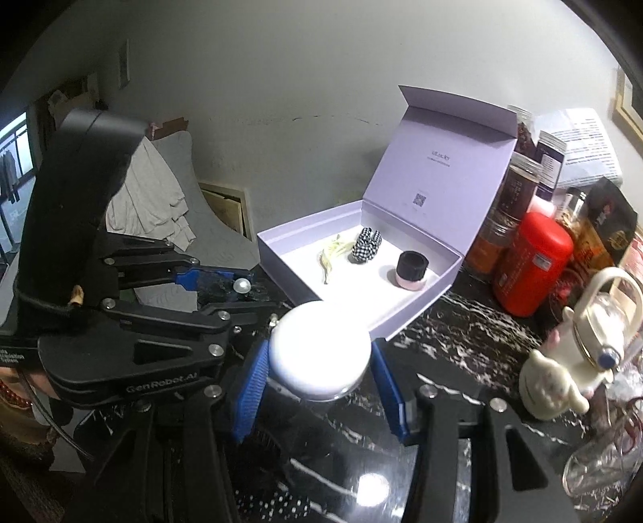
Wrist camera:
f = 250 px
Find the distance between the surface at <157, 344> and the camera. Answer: Roughly 81mm from the viewpoint.
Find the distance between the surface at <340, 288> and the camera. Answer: Roughly 354mm from the viewpoint.
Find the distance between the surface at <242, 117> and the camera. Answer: Roughly 683mm from the viewpoint.
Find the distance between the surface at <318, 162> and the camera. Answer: Roughly 640mm from the viewpoint.
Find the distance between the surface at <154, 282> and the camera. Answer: Roughly 137mm from the viewpoint.
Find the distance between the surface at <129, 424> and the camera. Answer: Roughly 51mm from the viewpoint.
